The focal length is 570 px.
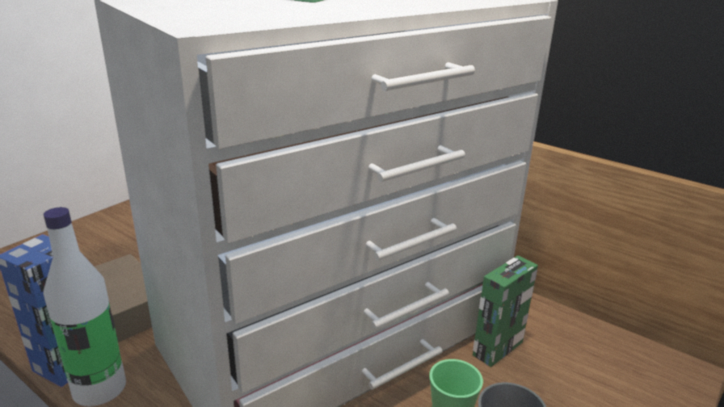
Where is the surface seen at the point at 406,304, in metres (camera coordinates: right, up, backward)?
(0.064, -0.147, -0.831)

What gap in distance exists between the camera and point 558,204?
108.2cm

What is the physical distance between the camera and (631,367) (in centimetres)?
93.9

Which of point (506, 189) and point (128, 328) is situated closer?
point (506, 189)

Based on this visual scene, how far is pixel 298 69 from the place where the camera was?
574mm

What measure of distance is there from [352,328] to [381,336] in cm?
7.2

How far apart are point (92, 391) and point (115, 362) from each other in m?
0.05

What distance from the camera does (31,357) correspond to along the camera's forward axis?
2.876 ft

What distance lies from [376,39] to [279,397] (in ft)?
1.52

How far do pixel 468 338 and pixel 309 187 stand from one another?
0.49 m

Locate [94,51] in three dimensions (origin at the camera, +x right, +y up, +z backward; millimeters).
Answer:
(-582, 331, -1247)

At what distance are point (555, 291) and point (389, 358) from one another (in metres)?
0.46

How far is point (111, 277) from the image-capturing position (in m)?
1.03

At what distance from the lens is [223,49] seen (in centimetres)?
53.3

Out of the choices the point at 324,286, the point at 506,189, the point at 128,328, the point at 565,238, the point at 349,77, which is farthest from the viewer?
the point at 565,238

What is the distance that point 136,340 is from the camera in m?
0.97

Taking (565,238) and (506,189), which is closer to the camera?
(506,189)

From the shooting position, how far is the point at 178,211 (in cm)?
63.8

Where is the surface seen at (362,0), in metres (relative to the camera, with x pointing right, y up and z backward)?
(0.001, 0.263, -0.743)

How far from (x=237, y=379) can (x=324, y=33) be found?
0.42m

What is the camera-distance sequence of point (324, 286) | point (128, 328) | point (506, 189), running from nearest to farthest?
point (324, 286) < point (506, 189) < point (128, 328)

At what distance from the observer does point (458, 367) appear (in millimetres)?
828
